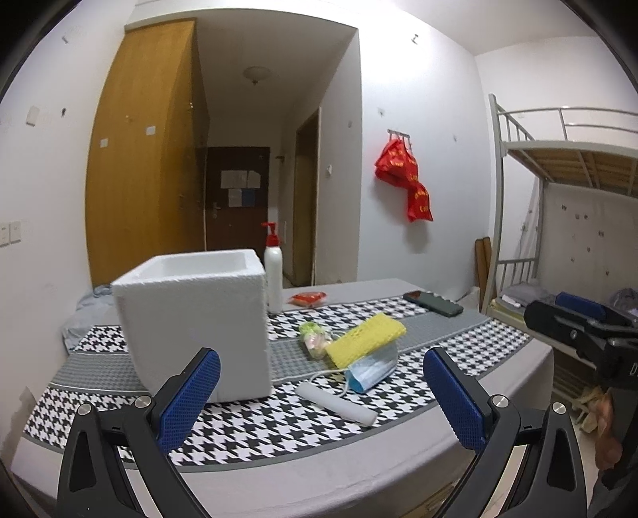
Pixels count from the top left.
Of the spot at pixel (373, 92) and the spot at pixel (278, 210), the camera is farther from the spot at pixel (278, 210).
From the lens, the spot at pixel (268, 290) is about 0.53 metres away.
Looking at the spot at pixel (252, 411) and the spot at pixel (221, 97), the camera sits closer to the spot at pixel (252, 411).
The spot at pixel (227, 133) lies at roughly 3.30 metres from the camera.
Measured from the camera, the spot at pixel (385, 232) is 1.66 metres away.
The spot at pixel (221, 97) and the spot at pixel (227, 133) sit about 0.86 metres from each other.
